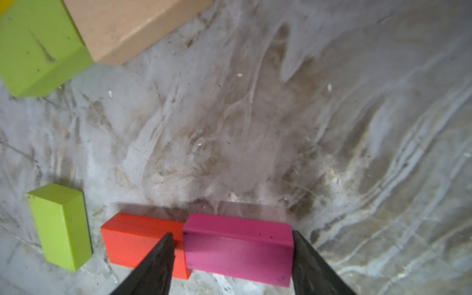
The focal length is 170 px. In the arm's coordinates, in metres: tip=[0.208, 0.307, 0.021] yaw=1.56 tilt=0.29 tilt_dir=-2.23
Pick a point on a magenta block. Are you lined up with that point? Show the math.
Magenta block: at (237, 245)
Going straight down, the gripper lands at: (233, 240)
Offset right in the image ≈ 0.004 m
Offset up in the image ≈ 0.004 m
Image right, in the arm's axes = (cos(yaw), sin(yaw)) = (cos(1.56), sin(1.56)) = (0.011, 1.000)
Image up, in the arm's axes = (-sin(yaw), cos(yaw)) = (-1.000, 0.011)
Move = offset right · image right + offset up · image up = 0.004 · (0.011, 1.000) + 0.004 · (-1.000, 0.011) = (-0.004, 0.004) m
Goal = tip + move = (0.208, 0.307) + (-0.004, 0.004) = (0.204, 0.311) m
Length of the move = √((-0.004)² + 0.004²) = 0.006 m
Lined up (within 0.02 m)? 0.006 < 0.02, so yes
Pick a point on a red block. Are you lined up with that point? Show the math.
Red block: at (138, 237)
Going straight down, the gripper lands at: (233, 240)
Offset right in the image ≈ -0.059 m
Offset up in the image ≈ -0.005 m
Image right, in the arm's axes = (cos(yaw), sin(yaw)) = (cos(1.56), sin(1.56)) = (0.011, 1.000)
Image up, in the arm's axes = (-sin(yaw), cos(yaw)) = (-1.000, 0.011)
Move = offset right · image right + offset up · image up = -0.059 · (0.011, 1.000) + (-0.005) · (-1.000, 0.011) = (0.004, -0.059) m
Goal = tip + move = (0.208, 0.307) + (0.004, -0.059) = (0.212, 0.248) m
Length of the move = √(0.004² + (-0.059)²) = 0.059 m
Lined up (within 0.02 m)? 0.059 ≥ 0.02, so no
